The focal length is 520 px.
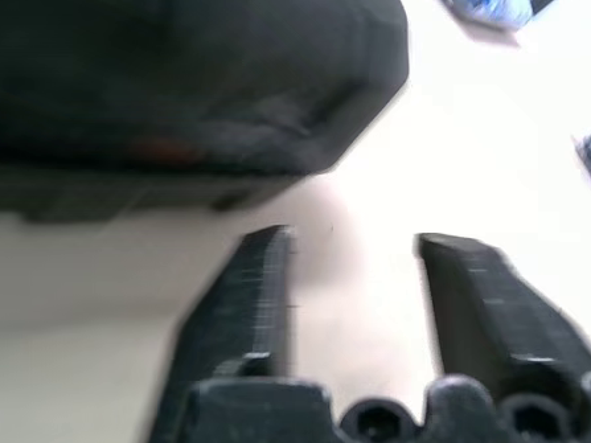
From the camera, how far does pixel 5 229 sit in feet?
0.323

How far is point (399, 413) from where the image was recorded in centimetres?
6.2

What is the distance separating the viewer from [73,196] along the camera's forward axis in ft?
0.350

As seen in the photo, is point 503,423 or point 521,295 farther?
point 521,295

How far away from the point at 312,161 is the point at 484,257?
0.064m

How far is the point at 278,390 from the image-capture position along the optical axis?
61mm

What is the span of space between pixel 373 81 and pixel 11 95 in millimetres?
81

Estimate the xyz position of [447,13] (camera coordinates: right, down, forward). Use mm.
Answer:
(123, -168, 417)

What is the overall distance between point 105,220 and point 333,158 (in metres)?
0.067

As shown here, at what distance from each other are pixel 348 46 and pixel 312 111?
1.7cm

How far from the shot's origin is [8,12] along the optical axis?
8.6 centimetres

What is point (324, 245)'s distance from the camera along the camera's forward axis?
6.15 inches

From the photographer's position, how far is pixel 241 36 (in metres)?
0.099

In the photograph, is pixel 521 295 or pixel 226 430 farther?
pixel 521 295

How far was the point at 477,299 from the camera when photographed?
7.7 centimetres

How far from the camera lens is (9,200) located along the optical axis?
0.102 meters

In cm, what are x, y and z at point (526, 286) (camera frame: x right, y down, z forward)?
(3.7, 1.0, 8.0)

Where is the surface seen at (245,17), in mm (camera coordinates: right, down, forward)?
(-9, -38, 99)

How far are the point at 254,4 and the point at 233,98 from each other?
0.018 metres

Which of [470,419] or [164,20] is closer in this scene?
[470,419]

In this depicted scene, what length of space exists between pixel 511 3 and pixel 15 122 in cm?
49.4
